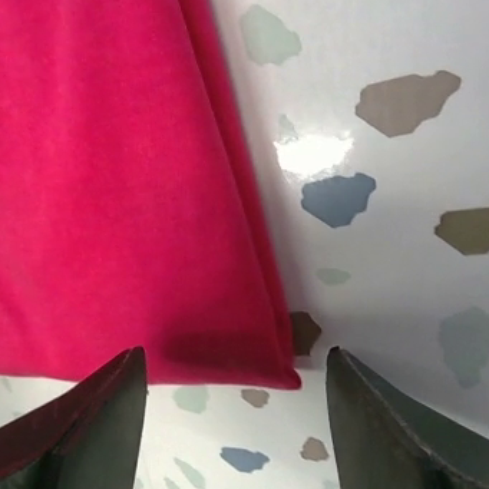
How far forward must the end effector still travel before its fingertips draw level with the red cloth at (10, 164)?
5.1 centimeters
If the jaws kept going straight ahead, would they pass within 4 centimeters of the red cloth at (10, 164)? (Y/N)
N
